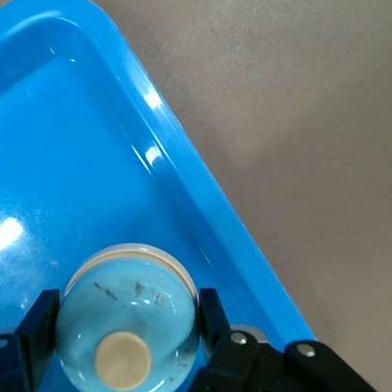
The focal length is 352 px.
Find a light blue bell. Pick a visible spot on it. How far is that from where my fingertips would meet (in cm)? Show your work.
Where the fingertips would meet: at (128, 303), depth ≈ 16.4 cm
Light blue bell: at (127, 321), depth ≈ 12.4 cm
Ahead = object depth − fingertip depth = 12.4 − 16.4 = -4.0 cm
Right of the fingertips ≈ 0.3 cm
Down from the fingertips ≈ -0.9 cm
Straight-line distance = √(ahead² + right² + down²) = √((-4.0)² + 0.3² + (-0.9)²) = 4.1 cm
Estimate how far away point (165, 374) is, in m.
0.13
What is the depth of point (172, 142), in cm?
16.8
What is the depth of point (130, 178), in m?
0.20
